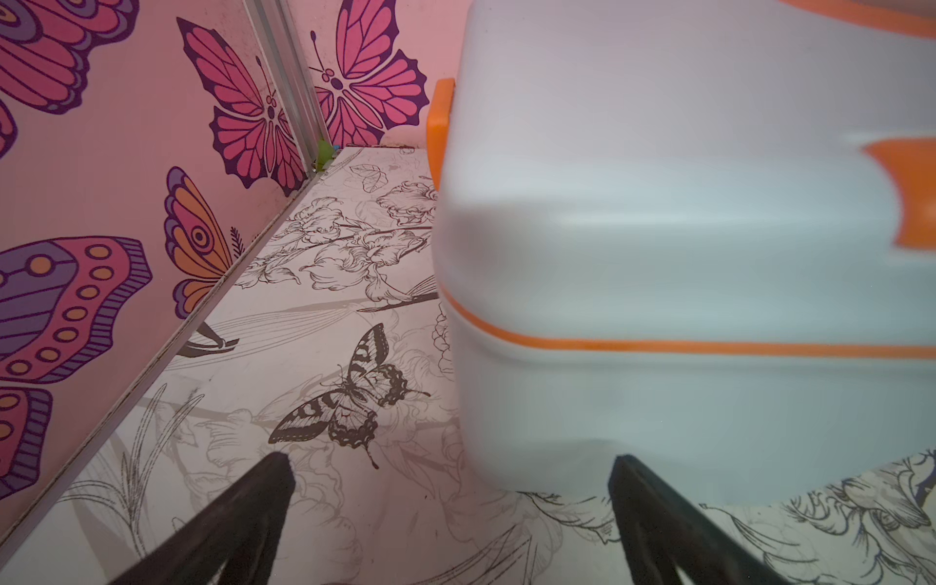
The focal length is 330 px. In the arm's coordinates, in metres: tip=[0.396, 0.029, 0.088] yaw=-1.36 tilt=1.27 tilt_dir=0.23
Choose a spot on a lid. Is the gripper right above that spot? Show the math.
Lid: pixel (674, 196)
Where the gripper would land: (462, 537)
Error right in the picture ≈ 0.045 m
Error up in the picture ≈ 0.020 m
Picture right, in the arm's axes = (cos(yaw), sin(yaw)) = (cos(-1.36), sin(-1.36)) = (0.209, -0.978)
Picture up, in the arm's axes = (-sin(yaw), cos(yaw)) = (0.978, 0.209)
Move = error right * picture right + error up * picture up = 0.045 * (0.209, -0.978) + 0.020 * (0.978, 0.209) = (0.029, -0.040) m
Goal = tip + move = (0.396, 0.029) + (0.029, -0.040) = (0.425, -0.011) m
Distance to move = sqrt(0.029^2 + (-0.040)^2) = 0.049 m
Lined up (within 0.02 m)? 0.049 >= 0.02, so no
